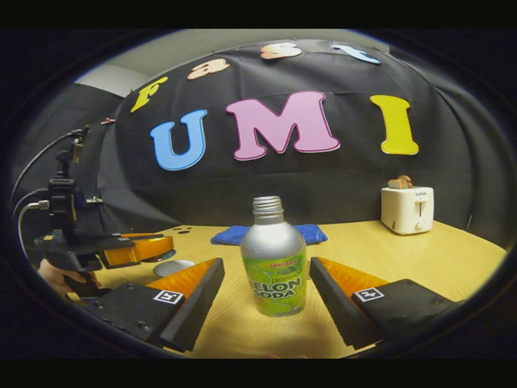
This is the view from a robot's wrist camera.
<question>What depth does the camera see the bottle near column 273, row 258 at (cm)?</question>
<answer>14.0cm</answer>
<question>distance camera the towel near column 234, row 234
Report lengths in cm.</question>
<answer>55.2cm</answer>
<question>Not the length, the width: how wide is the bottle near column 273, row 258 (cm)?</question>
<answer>6.0cm</answer>
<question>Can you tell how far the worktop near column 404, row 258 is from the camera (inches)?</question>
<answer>10.0in</answer>
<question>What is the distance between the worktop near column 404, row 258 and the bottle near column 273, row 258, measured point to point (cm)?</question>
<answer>32.4cm</answer>
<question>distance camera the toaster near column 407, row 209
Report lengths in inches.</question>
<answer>13.4in</answer>
